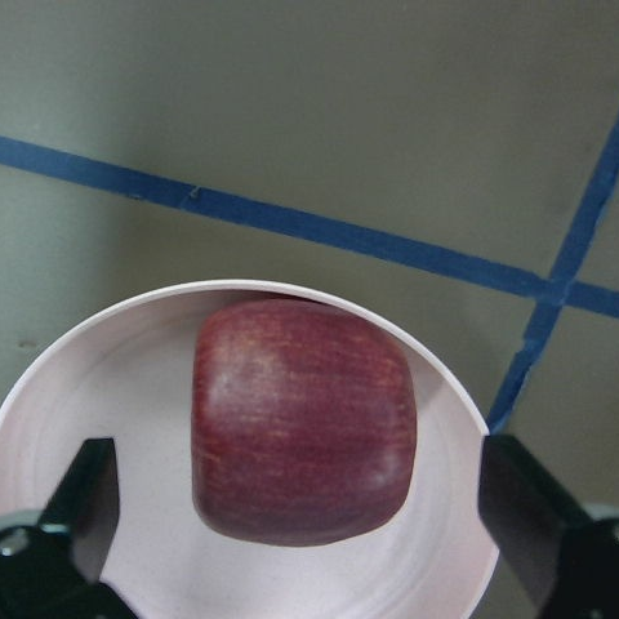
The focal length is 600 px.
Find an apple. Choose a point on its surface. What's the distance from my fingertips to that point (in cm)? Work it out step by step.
Where the fingertips would meet: at (296, 453), depth ≈ 15.9 cm
Apple: at (303, 413), depth ≈ 15.9 cm
Ahead = object depth - fingertip depth = 15.9 - 15.9 = 0.0 cm
Right of the fingertips ≈ 0.2 cm
Down from the fingertips ≈ -1.1 cm
Straight-line distance = √(ahead² + right² + down²) = √(0.0² + 0.2² + (-1.1)²) = 1.1 cm
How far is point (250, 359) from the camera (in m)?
0.17
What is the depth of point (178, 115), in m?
0.21
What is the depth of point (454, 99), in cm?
20.3
